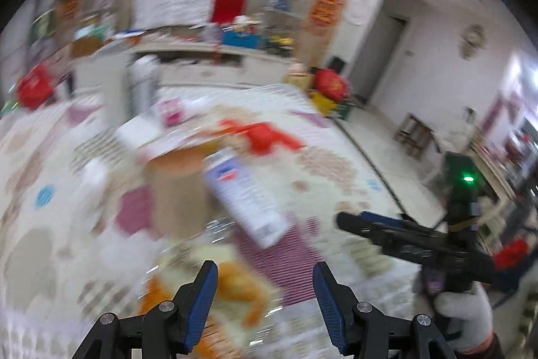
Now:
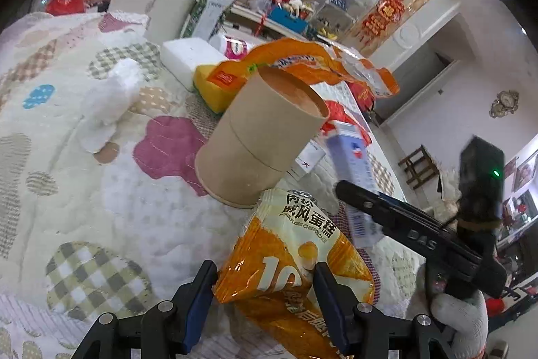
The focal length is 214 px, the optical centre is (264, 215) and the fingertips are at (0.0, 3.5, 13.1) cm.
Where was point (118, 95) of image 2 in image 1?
[94, 189]
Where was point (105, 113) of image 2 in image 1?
[90, 203]
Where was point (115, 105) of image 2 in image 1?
[94, 196]
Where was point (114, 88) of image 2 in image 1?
[90, 186]
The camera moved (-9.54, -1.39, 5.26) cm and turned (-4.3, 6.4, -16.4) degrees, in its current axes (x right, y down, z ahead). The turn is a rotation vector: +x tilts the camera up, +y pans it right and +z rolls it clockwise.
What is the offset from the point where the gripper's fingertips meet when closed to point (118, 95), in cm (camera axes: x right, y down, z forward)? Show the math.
Match in image 1: (94, 189)
Lens distortion: too large to triangulate
Estimated depth ≈ 12.0 cm
Right of the camera ≈ -11.7 cm
Down from the camera ≈ -9.6 cm
From the fingertips = (right, down, depth) - fingertips = (-11.7, -9.6, 12.0) - (0.0, 3.5, 13.1) = (-11.7, -13.1, -1.1) cm
Between the fingers? no
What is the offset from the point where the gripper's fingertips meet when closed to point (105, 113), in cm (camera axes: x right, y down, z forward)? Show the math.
Match in image 1: (90, 203)
Lens distortion: too large to triangulate
Estimated depth ≈ 11.7 cm
Right of the camera ≈ -12.4 cm
Down from the camera ≈ -7.9 cm
From the fingertips = (right, down, depth) - fingertips = (-12.4, -7.9, 11.7) - (0.0, 3.5, 13.1) = (-12.4, -11.4, -1.4) cm
Between the fingers? no
